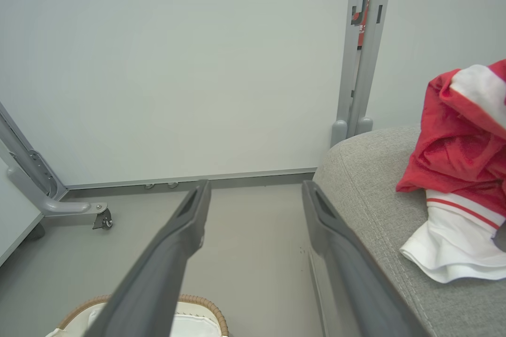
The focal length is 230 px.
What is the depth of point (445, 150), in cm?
19.8
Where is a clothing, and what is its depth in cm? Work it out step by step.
Pixel: (472, 154)
Edges: (471, 65), (471, 277)
Apparent size = 277 - 65 = 212 px
True size ~ 15.8 cm
Depth = focal length * true size / apparent size = 230 * 15.8 / 212 = 17.1 cm
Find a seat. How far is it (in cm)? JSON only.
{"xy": [369, 187], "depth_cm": 28.4}
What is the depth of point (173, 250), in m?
0.073
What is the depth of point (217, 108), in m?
0.620
